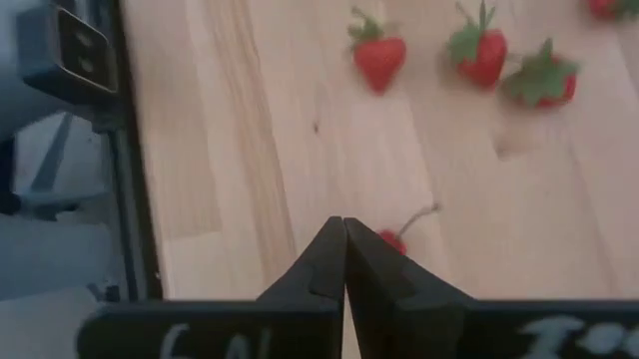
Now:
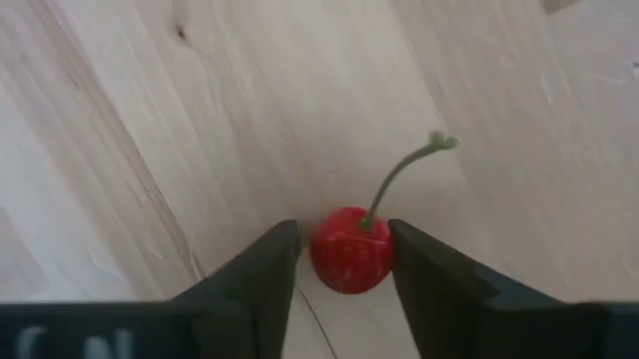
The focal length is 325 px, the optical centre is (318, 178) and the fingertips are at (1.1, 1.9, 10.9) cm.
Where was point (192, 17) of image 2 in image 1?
[323, 122]
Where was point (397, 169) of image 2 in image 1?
[412, 215]
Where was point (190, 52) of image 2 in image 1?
[318, 139]
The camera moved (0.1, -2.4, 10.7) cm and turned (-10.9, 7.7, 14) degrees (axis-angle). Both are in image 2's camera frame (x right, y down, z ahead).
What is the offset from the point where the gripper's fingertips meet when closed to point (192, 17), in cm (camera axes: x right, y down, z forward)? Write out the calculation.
In image 1: (323, 122)
Lens distortion: small
Without the rotation = (323, 122) rotated by (10.9, -7.7, -14) degrees = (256, 61)
Parallax in x = 256 - 192 = 64 px
Pixels from centre = 256 - 318 = -62 px
Depth = (focal length * move right - pixels from centre * move ahead) / parallax = (325 * 0.1 - (-62) * 10.7) / 64 = (32.5 - (-663.4)) / 64 = 695.9 / 64 = 10.9 cm
Right of the camera = (x - centre x) * depth / focal length = (192 - 318) * 10.9 / 325 = -4.2 cm
Down from the camera = (y - centre y) * depth / focal length = (17 - 178) * 10.9 / 325 = -5.4 cm
From the fingertips = (right, down, depth) - fingertips = (-4.2, -5.4, 10.9) - (1.1, 1.9, 10.9) = (-5.3, -7.3, 0.0) cm
Between the fingers? no
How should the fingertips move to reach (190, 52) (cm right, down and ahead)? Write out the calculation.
In image 1: (318, 139)
Lens distortion: small
Without the rotation = (318, 139) rotated by (10.9, -7.7, -14) degrees = (256, 80)
Parallax in x = 256 - 190 = 66 px
Pixels from centre = 256 - 318 = -62 px
Depth = (focal length * move right - pixels from centre * move ahead) / parallax = (325 * 0.1 - (-62) * 10.7) / 66 = (32.5 - (-663.4)) / 66 = 695.9 / 66 = 10.5 cm
Right of the camera = (x - centre x) * depth / focal length = (190 - 318) * 10.5 / 325 = -4.1 cm
Down from the camera = (y - centre y) * depth / focal length = (52 - 178) * 10.5 / 325 = -4.1 cm
From the fingertips = (right, down, depth) - fingertips = (-4.1, -4.1, 10.5) - (1.1, 1.9, 10.9) = (-5.2, -6.0, -0.4) cm
Between the fingers? no
